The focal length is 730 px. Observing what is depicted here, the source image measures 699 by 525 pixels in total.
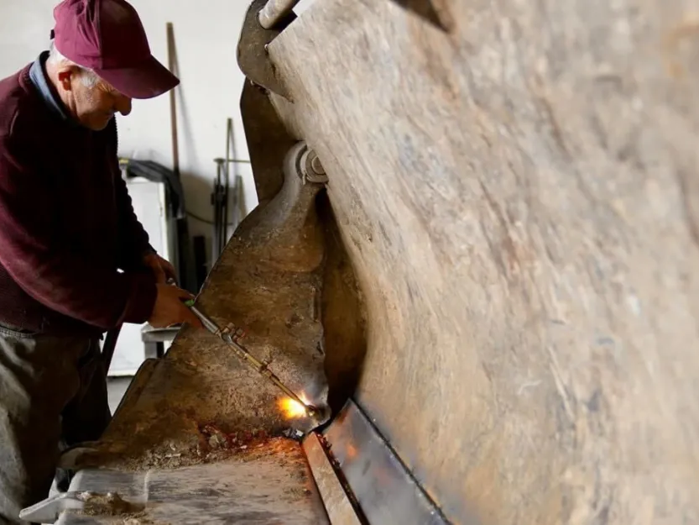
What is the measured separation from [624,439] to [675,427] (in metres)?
0.11

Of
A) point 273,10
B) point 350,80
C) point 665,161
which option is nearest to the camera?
point 665,161

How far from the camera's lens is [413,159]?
0.92 meters

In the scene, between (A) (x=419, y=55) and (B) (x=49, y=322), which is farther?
(B) (x=49, y=322)

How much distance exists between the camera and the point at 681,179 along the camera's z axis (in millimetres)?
508

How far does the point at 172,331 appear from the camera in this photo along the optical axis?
9.30ft

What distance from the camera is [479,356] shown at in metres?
1.08

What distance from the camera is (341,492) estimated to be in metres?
1.45

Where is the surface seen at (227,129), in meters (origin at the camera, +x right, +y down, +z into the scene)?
(-0.72, -0.79, 4.28)

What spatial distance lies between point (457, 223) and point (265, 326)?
0.99 meters

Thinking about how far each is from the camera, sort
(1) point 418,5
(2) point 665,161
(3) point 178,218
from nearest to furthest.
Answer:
(2) point 665,161 < (1) point 418,5 < (3) point 178,218

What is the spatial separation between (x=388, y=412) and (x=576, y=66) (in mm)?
1101

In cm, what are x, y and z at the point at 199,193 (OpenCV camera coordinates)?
(-90, -41, 432)

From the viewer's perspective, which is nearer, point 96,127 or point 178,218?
point 96,127

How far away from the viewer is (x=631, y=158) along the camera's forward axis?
21.4 inches

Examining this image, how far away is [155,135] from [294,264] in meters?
2.75

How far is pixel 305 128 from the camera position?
58.3 inches

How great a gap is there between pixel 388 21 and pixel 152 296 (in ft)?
3.68

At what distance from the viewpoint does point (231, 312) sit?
1.81 m

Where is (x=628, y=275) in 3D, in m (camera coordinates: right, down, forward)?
(0.23, 0.01, 0.62)

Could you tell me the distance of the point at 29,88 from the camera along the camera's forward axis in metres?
1.60

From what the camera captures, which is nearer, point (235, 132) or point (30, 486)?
point (30, 486)

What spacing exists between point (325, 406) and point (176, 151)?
9.37 feet
